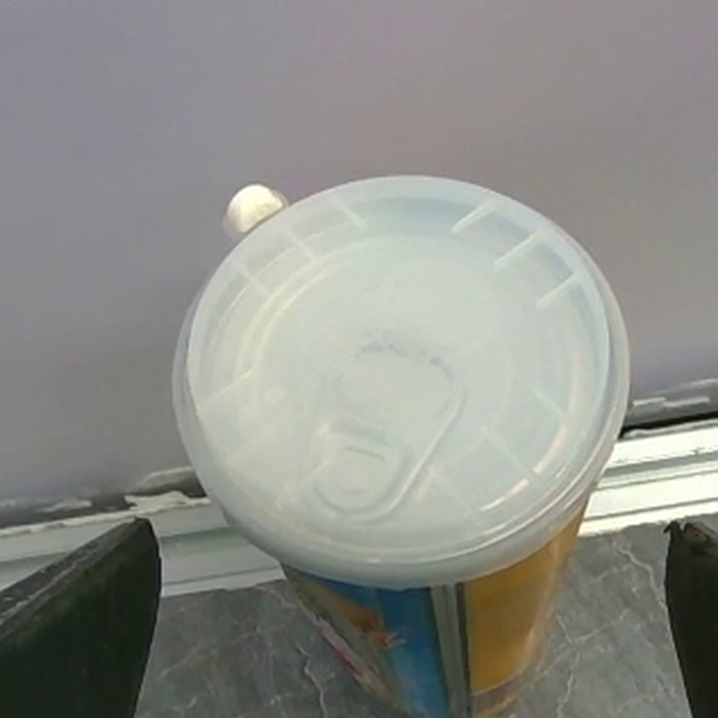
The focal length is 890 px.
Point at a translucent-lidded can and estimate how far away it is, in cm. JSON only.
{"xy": [403, 362], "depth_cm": 12.5}
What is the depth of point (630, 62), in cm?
19.3
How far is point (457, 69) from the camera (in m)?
0.186
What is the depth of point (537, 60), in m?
0.188
